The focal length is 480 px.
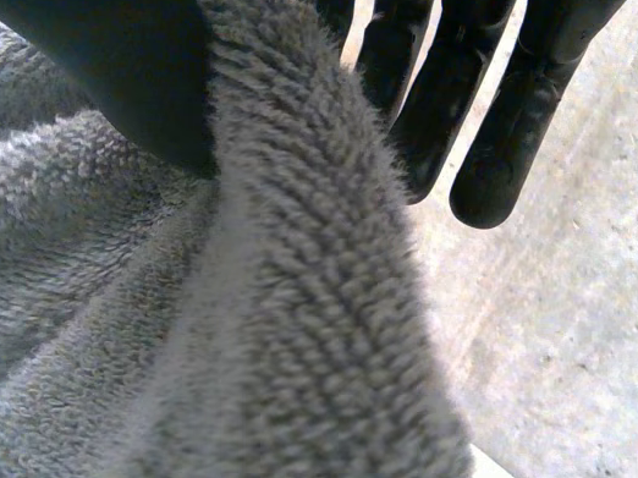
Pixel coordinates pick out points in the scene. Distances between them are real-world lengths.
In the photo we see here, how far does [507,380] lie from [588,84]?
0.391m

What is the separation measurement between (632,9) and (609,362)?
16.86 inches

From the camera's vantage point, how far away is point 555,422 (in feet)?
1.927

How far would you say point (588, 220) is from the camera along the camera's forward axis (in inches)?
22.71

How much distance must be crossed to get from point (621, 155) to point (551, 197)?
0.301ft

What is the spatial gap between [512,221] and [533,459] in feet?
0.977

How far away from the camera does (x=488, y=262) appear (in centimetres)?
64.8

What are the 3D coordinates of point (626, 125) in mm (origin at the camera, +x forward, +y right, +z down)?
(557, 370, -137)

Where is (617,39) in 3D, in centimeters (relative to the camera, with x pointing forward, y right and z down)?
(56.6, 36.9, -24.6)

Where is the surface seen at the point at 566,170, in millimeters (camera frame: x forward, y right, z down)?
(595, 314, -87)

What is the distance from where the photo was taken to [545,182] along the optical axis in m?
0.609

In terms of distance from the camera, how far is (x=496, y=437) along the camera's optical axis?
62.8 cm

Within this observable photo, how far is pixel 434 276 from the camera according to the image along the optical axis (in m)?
0.694

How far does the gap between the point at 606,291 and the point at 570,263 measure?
2.02 inches

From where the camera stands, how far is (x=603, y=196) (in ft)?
1.864

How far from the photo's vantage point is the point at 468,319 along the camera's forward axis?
65.9cm

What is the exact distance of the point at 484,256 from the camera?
2.137 ft

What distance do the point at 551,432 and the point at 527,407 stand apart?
3.7 centimetres
